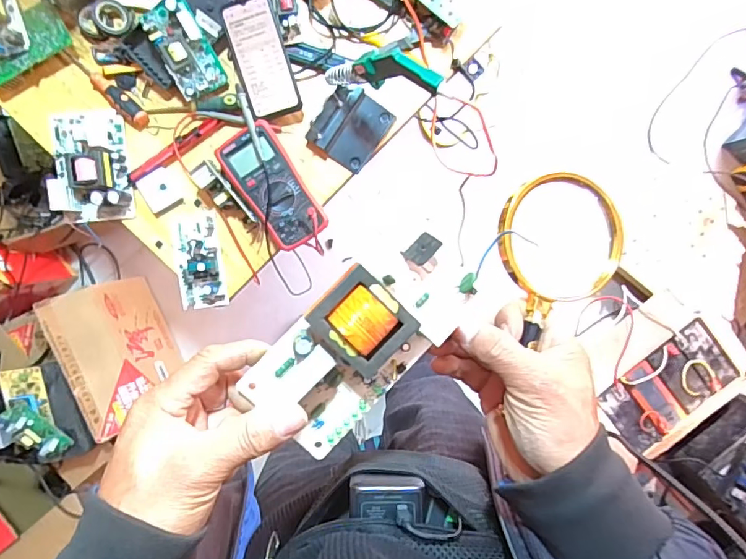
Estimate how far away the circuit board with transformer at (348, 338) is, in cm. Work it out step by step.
Edge pixels: (444, 275), (298, 444)
Actual size ≈ 14.2 cm
Size in the image = sqrt((444 - 298)^2 + (444 - 275)^2) = 223 px
Focal length ≈ 480 px
Depth = focal length * actual size / size in the image = 480 * 14.2 / 223 = 30.6 cm
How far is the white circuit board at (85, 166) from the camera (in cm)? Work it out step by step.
Edge pixels: (90, 110), (90, 222)
Actual size ≈ 16.8 cm
Size in the image = 222 - 110 = 112 px
Depth = focal length * actual size / size in the image = 480 * 16.8 / 112 = 72.0 cm
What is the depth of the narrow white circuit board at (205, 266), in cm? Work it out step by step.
Edge pixels: (190, 214), (206, 308)
Actual size ≈ 14.5 cm
Size in the image = sqrt((206 - 190)^2 + (308 - 214)^2) = 95 px
Depth = focal length * actual size / size in the image = 480 * 14.5 / 95 = 73.3 cm
